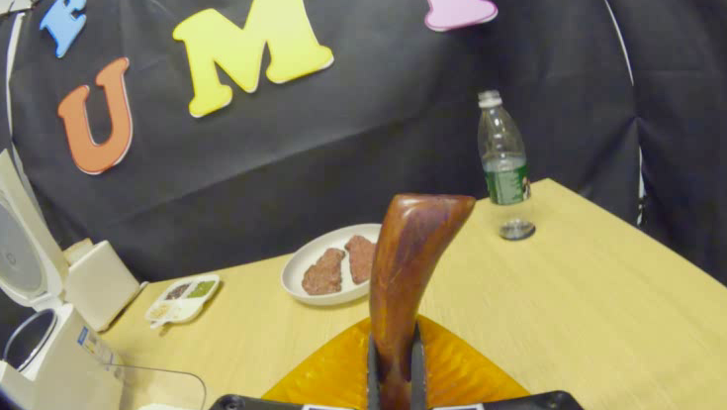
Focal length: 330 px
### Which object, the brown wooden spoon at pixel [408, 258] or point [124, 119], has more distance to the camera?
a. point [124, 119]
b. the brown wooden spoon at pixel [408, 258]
a. point [124, 119]

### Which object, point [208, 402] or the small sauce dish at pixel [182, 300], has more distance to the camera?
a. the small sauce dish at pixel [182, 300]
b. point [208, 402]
a. the small sauce dish at pixel [182, 300]

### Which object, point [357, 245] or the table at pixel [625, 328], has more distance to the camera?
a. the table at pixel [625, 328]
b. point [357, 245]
b. point [357, 245]

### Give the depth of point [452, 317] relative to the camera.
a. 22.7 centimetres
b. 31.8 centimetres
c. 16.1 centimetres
b. 31.8 centimetres

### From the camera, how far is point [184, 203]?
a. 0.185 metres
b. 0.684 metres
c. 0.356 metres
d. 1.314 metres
b. 0.684 metres

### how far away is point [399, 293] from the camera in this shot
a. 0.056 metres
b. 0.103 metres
b. 0.103 metres

